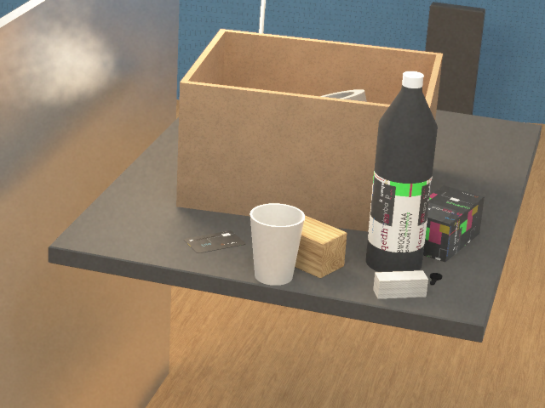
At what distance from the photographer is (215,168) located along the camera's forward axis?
223.9 cm

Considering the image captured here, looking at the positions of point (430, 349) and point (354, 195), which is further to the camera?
point (430, 349)

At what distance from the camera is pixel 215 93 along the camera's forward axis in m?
2.185

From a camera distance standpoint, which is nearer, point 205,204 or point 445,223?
point 445,223

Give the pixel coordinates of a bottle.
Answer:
(402,180)

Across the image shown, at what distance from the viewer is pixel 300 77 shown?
2.456m

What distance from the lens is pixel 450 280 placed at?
2.093 metres

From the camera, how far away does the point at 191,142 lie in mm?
2227

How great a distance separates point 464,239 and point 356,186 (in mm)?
193

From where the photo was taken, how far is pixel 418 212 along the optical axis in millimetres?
2060

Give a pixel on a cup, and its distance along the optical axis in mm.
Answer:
(275,241), 2005 mm

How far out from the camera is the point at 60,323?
248.3 cm

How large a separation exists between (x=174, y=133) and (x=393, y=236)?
65.1 cm

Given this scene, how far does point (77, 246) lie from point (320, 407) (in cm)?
115.3

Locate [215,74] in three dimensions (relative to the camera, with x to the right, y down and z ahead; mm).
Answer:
(-101, -229, 2406)

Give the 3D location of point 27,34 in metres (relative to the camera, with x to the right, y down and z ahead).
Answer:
(-0.384, -0.267, 2.143)

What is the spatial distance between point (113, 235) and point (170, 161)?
0.316 m

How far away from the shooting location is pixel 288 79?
8.076 ft

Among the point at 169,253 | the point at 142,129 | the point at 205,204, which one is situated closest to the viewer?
the point at 169,253
